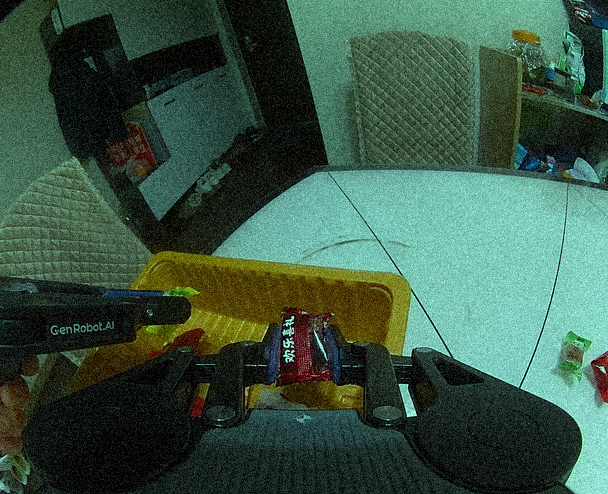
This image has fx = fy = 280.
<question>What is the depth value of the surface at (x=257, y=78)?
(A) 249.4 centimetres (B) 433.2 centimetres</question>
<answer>A</answer>
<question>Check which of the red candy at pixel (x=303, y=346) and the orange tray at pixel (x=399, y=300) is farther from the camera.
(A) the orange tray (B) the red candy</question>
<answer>A</answer>
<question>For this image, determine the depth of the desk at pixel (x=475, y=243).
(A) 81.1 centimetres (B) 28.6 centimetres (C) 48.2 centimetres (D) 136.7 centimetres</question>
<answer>B</answer>
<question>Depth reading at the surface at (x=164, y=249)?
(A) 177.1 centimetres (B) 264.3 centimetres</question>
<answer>A</answer>
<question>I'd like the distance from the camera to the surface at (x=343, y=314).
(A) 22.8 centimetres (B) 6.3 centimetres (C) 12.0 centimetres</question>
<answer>A</answer>
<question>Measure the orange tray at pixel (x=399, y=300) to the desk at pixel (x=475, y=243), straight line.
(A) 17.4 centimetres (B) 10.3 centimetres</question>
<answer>A</answer>
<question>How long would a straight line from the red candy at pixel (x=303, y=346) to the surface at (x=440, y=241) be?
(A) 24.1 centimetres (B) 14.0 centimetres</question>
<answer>A</answer>
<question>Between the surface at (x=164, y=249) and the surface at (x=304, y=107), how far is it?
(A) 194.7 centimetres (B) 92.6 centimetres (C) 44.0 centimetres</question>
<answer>A</answer>
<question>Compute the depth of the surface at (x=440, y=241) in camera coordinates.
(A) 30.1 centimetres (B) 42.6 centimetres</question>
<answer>A</answer>
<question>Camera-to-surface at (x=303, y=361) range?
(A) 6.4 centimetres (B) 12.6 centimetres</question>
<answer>B</answer>
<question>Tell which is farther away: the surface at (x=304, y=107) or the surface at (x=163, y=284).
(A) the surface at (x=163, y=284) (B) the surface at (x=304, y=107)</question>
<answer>B</answer>
